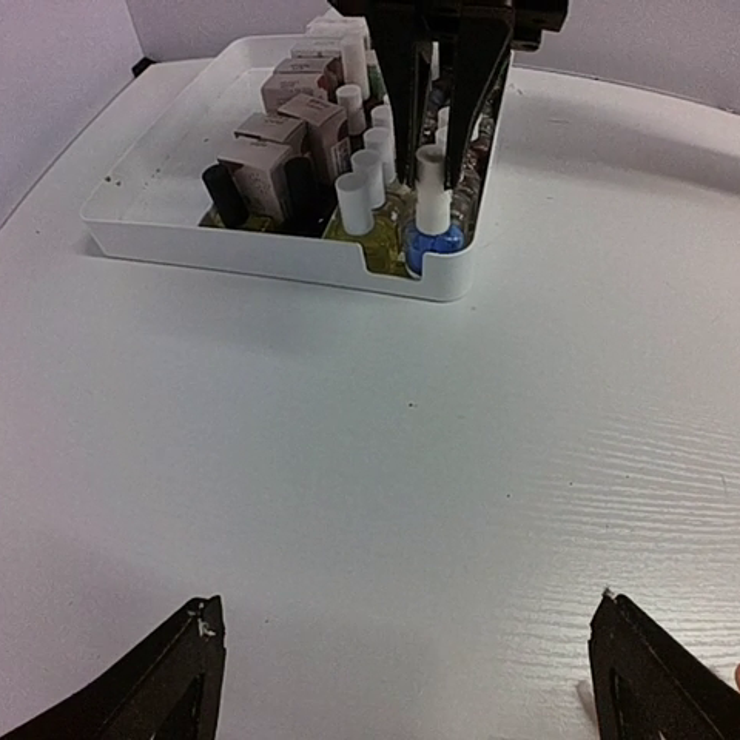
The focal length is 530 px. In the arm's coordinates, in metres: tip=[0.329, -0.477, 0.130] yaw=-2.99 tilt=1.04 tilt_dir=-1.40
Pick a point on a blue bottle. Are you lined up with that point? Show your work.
Blue bottle: at (433, 247)
Spot straight below the gripper: (420, 655)
Error right in the picture ≈ 0.009 m
Error up in the picture ≈ 0.185 m
Picture right, in the arm's axes = (cos(yaw), sin(yaw)) = (cos(-2.99), sin(-2.99)) = (-0.989, -0.151)
Picture up, in the arm's axes = (-sin(yaw), cos(yaw)) = (0.151, -0.989)
Move = error right × picture right + error up × picture up = 0.009 × (-0.989, -0.151) + 0.185 × (0.151, -0.989) = (0.019, -0.184) m
Goal = tip + move = (0.329, -0.477) + (0.019, -0.184) = (0.348, -0.661) m
Length of the move = √(0.019² + (-0.184)²) = 0.185 m
Lined up (within 0.02 m)? 0.185 ≥ 0.02, so no
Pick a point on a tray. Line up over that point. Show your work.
Tray: at (270, 255)
Spot straight below the gripper: (420, 655)
Error right in the picture ≈ -0.082 m
Error up in the picture ≈ 0.201 m
Picture right, in the arm's axes = (cos(yaw), sin(yaw)) = (cos(-2.99), sin(-2.99)) = (-0.989, -0.151)
Picture up, in the arm's axes = (-sin(yaw), cos(yaw)) = (0.151, -0.989)
Move = error right × picture right + error up × picture up = -0.082 × (-0.989, -0.151) + 0.201 × (0.151, -0.989) = (0.111, -0.186) m
Goal = tip + move = (0.329, -0.477) + (0.111, -0.186) = (0.440, -0.663) m
Length of the move = √(0.111² + (-0.186)²) = 0.217 m
Lined up to begin with (within 0.02 m)? 0.217 ≥ 0.02, so no
